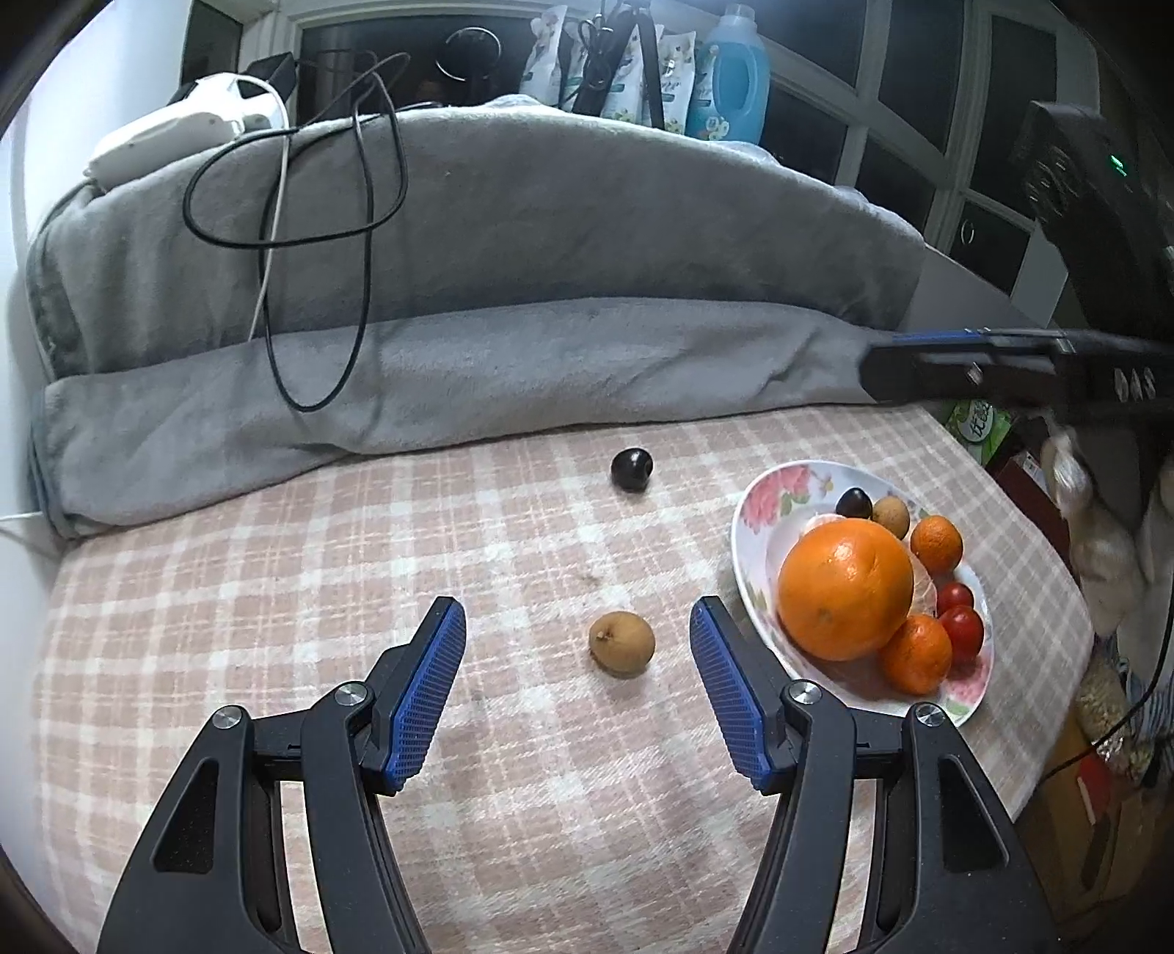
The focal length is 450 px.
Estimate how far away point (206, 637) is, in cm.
15.3
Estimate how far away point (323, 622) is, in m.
0.18
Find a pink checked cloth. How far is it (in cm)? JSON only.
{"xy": [577, 809], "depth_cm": 13.5}
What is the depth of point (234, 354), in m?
0.21
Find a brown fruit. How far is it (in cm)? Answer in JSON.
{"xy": [621, 641], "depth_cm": 17.1}
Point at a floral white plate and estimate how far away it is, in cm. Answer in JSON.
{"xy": [789, 494], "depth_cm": 24.1}
